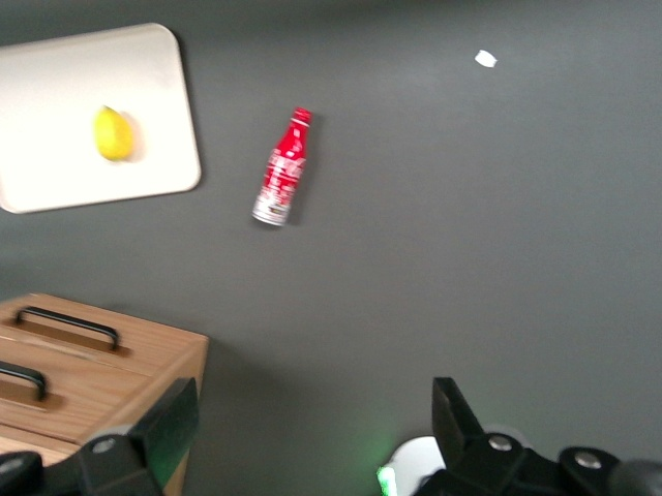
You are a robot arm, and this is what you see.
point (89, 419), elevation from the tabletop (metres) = 0.30
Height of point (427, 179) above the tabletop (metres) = 0.00
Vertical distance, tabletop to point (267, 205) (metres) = 0.04
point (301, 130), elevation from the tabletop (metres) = 0.04
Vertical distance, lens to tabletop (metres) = 0.67
